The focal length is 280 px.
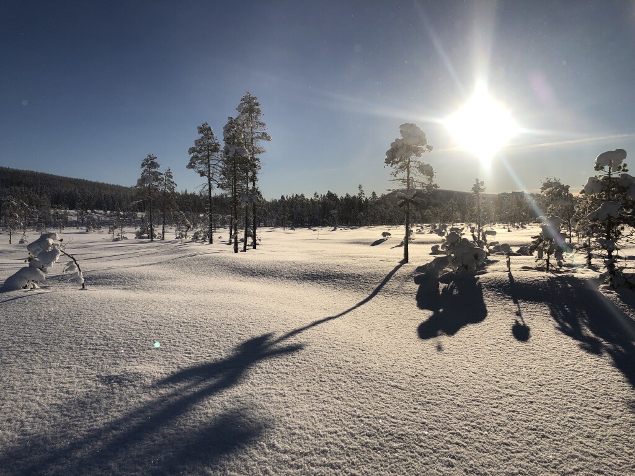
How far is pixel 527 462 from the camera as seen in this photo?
9.90ft

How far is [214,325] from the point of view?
671 cm

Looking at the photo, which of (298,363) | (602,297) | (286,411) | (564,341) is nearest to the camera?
(286,411)

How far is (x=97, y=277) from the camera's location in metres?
11.5

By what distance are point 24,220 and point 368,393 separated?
87017 millimetres

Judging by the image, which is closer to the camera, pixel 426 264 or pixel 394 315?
pixel 394 315

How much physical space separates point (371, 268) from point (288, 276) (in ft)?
12.9

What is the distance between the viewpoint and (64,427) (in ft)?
10.9

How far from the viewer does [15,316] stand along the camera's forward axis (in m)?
6.45

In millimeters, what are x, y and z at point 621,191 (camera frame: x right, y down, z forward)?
(9432, -1455, 8711)

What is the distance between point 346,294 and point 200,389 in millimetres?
6999

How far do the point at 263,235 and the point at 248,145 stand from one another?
103ft

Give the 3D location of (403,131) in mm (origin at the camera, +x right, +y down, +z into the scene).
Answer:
(5026, -6224, 16406)

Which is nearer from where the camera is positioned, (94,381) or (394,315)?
(94,381)

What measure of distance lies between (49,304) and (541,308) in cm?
1344

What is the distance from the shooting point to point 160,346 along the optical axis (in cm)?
546

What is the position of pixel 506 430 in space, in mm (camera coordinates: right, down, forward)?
(2332, 2370, 3451)

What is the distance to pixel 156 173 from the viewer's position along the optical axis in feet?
122

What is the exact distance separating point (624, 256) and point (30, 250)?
30.8 metres

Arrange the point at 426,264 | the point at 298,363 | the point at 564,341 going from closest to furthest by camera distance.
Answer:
the point at 298,363 < the point at 564,341 < the point at 426,264

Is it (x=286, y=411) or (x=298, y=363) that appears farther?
(x=298, y=363)

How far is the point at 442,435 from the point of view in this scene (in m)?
3.36

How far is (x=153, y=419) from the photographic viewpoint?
3.47 m
